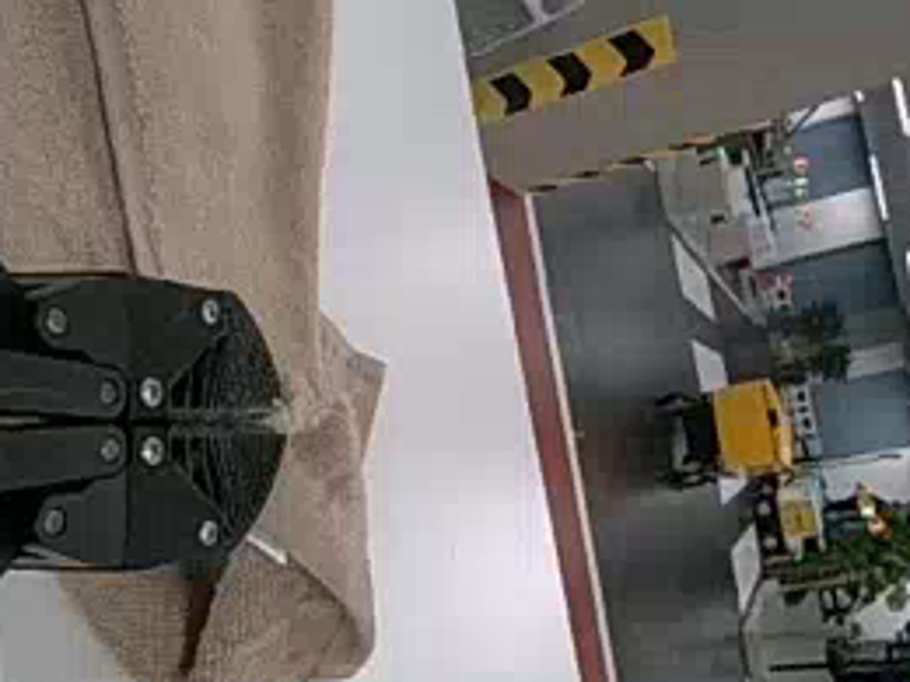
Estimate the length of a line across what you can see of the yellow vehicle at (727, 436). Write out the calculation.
True size ≈ 53.6 cm
Opposite edges: (721, 388), (732, 475)
Size in pixels = √((732 - 721)² + (475 - 388)²) = 88 px
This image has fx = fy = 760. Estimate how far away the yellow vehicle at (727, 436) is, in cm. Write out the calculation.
Distance = focal length × true size / size in pixels = 760 × 53.6 / 88 = 462.9 cm
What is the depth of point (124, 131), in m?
0.260
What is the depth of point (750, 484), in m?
8.367
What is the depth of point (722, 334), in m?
8.710
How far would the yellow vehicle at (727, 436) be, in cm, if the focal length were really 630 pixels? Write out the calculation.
Distance = focal length × true size / size in pixels = 630 × 53.6 / 88 = 383.7 cm
